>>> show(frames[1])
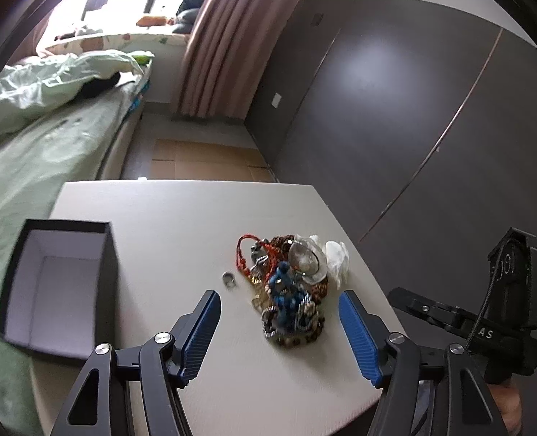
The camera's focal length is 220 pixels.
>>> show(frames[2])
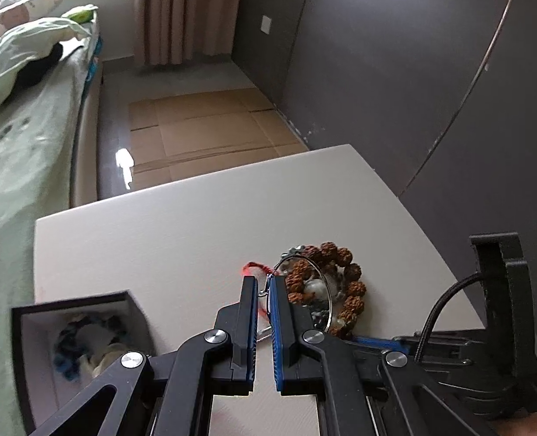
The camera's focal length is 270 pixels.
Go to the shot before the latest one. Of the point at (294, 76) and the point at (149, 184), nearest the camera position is the point at (149, 184).
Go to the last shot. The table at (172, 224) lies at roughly 10.0 inches from the camera.
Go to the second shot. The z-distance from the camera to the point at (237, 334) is 3.0 inches.
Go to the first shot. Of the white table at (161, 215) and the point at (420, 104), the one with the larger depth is the point at (420, 104).
